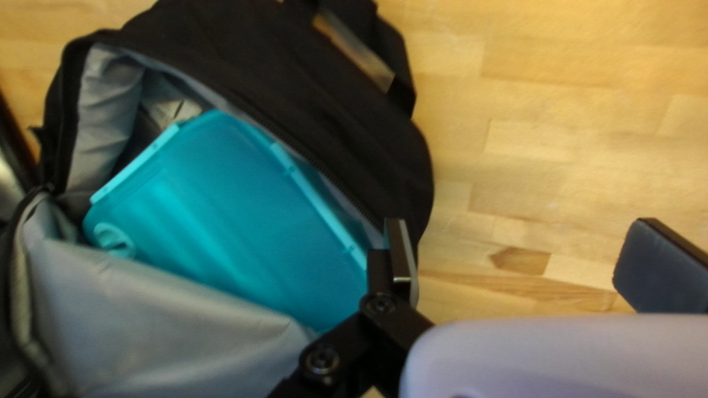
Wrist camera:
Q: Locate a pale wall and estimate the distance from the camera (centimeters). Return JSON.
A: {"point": null, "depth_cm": null}
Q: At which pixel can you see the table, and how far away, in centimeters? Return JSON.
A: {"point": [546, 163], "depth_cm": 28.8}
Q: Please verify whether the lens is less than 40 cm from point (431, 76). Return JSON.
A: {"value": true}
